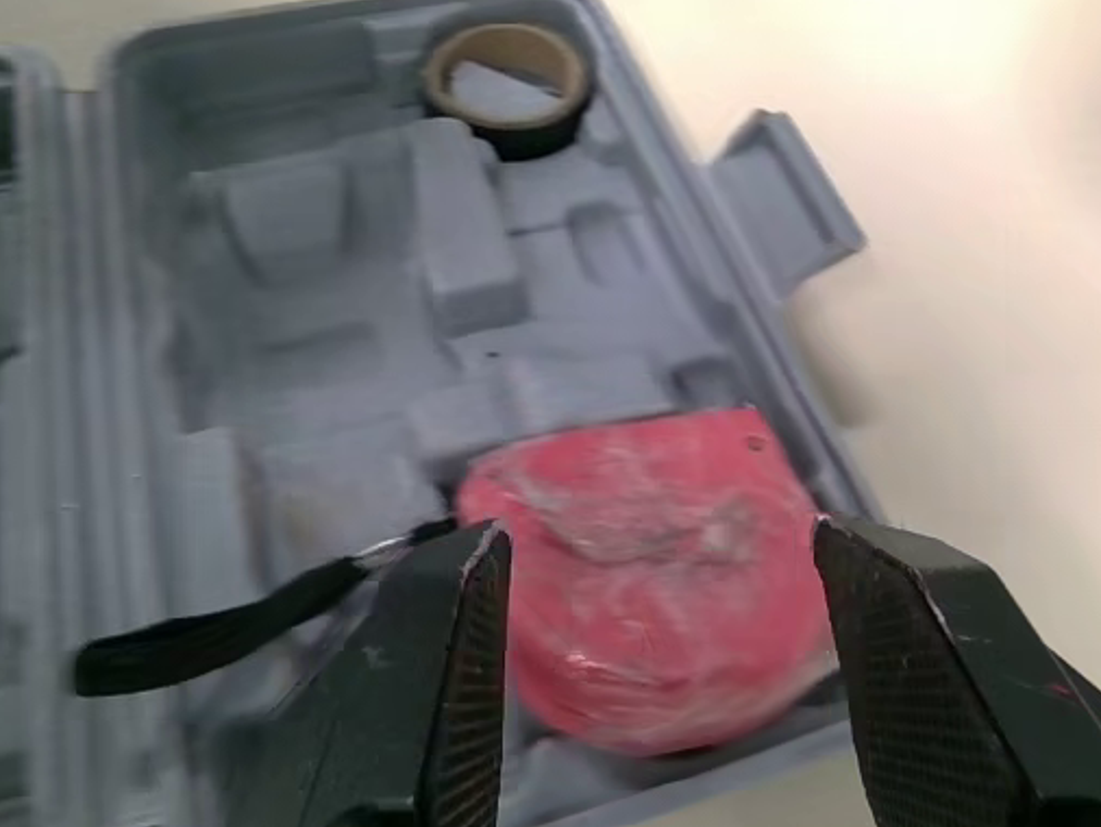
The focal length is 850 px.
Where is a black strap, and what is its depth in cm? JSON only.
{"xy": [168, 651], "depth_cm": 11.8}
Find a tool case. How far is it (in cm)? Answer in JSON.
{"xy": [227, 301], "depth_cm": 17.8}
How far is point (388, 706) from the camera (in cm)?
6.4
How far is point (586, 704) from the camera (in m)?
0.124
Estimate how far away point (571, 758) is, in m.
0.130
